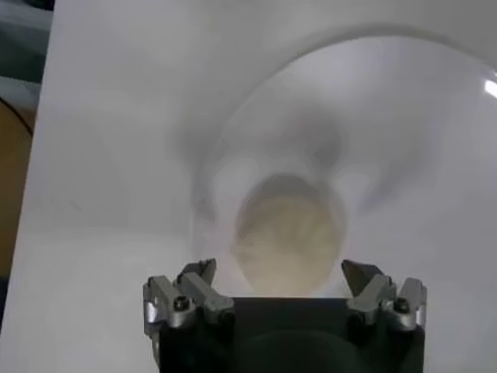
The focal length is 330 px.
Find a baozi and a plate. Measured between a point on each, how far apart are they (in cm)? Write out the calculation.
Baozi: at (286, 233), depth ~ 27.8 cm
Plate: at (465, 152), depth ~ 28.4 cm
Offset across the image ~ 16.9 cm
Depth offset = 28.4 - 27.8 = 0.6 cm
Straight-line distance = sqrt(offset across the image**2 + depth offset**2) = sqrt(16.9**2 + 0.6**2) = 16.9 cm
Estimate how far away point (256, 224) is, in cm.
27.6
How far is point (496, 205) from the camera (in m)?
0.288
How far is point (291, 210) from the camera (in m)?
0.278
